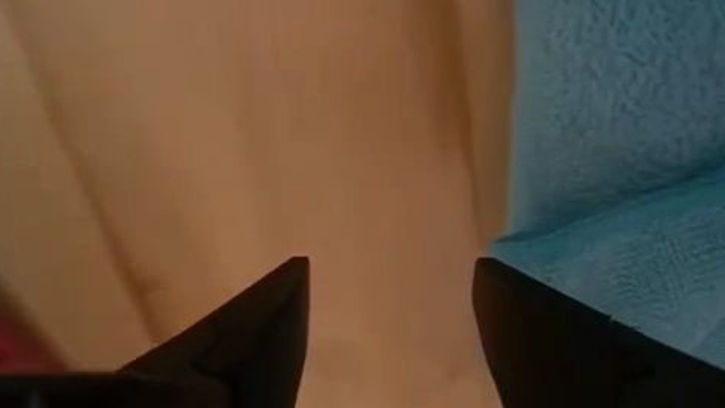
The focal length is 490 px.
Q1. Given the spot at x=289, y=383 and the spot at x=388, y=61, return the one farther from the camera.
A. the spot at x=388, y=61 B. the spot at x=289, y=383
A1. A.

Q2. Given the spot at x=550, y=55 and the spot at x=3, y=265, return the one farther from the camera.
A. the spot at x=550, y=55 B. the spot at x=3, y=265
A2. B.

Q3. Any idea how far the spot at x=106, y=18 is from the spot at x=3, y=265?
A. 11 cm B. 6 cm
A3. A.

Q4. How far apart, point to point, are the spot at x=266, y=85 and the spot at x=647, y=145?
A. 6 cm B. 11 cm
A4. B.

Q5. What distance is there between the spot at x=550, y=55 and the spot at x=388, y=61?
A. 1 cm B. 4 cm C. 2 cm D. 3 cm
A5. B.

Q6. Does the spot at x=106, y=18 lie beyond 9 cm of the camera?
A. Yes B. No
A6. A.

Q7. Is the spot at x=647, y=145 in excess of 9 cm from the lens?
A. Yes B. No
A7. A.

